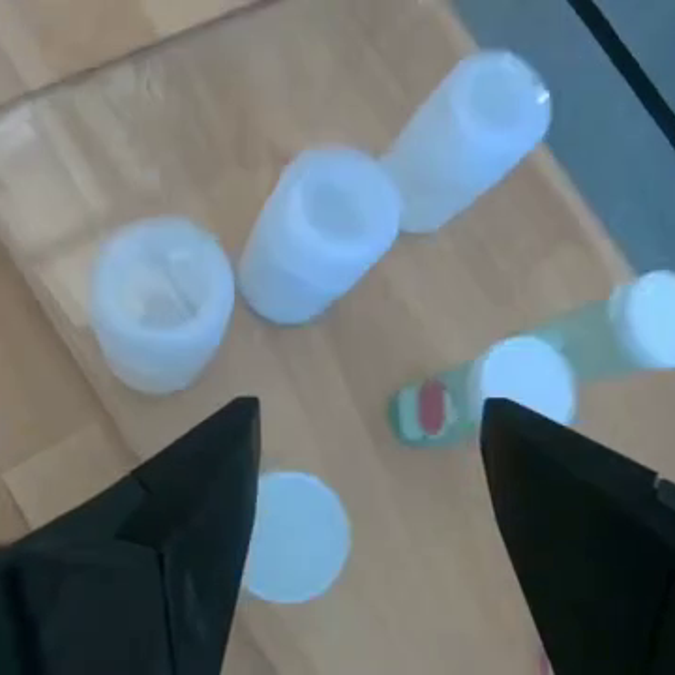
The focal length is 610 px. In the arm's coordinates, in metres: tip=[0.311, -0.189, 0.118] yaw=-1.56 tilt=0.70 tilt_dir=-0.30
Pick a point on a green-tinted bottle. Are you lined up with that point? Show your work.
Green-tinted bottle: pixel (591, 338)
Where the gripper would land if lowered vertically: (272, 473)
Gap right in the picture ≈ 0.088 m
Gap up in the picture ≈ 0.039 m
Picture right, in the arm's axes = (cos(yaw), sin(yaw)) = (cos(-1.56), sin(-1.56)) = (0.011, -1.000)
Picture up, in the arm's axes = (-sin(yaw), cos(yaw)) = (1.000, 0.011)
Move = gap right * picture right + gap up * picture up = 0.088 * (0.011, -1.000) + 0.039 * (1.000, 0.011) = (0.040, -0.088) m
Goal = tip + move = (0.311, -0.189) + (0.040, -0.088) = (0.351, -0.277) m
Distance to move = sqrt(0.040^2 + (-0.088)^2) = 0.097 m
Lined up (within 0.02 m)? 0.097 >= 0.02, so no
